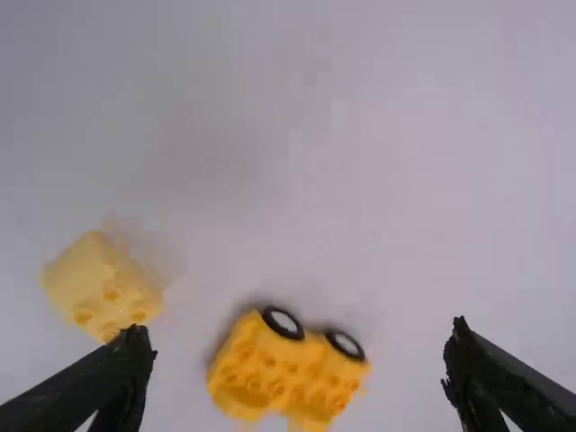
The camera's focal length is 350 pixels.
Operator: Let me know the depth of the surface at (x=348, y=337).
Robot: 0.230 meters
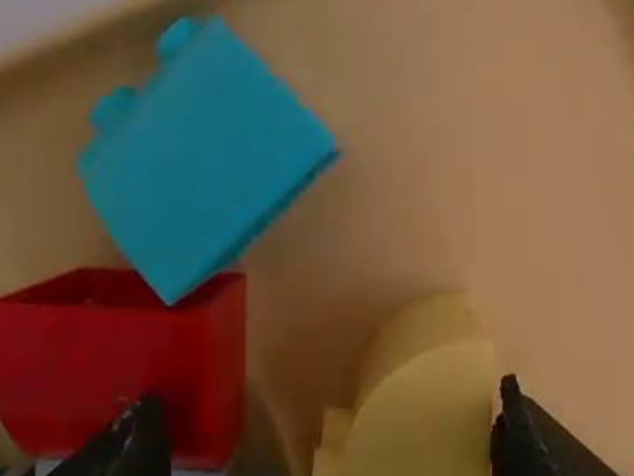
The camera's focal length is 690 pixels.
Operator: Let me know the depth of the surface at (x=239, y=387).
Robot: 0.123 meters
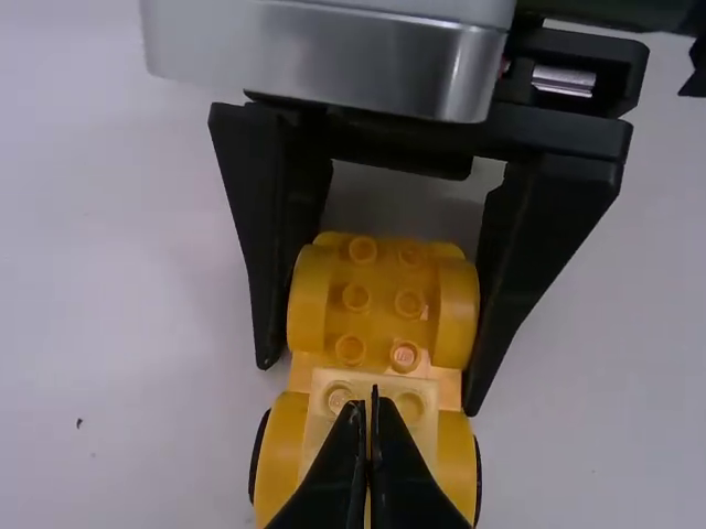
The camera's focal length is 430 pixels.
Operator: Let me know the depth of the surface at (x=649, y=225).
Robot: 0.173 meters
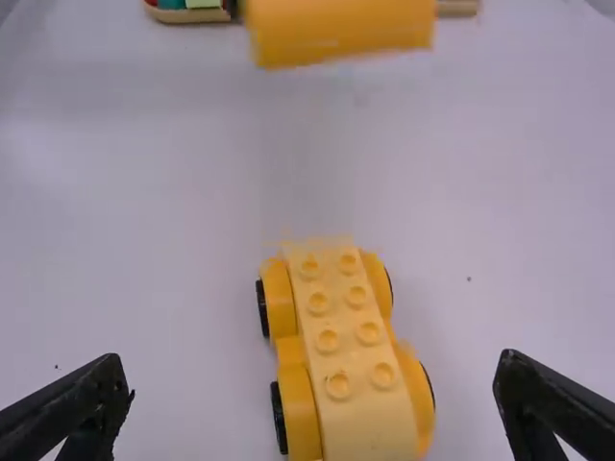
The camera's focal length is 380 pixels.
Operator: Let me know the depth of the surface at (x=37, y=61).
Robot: 0.325 meters
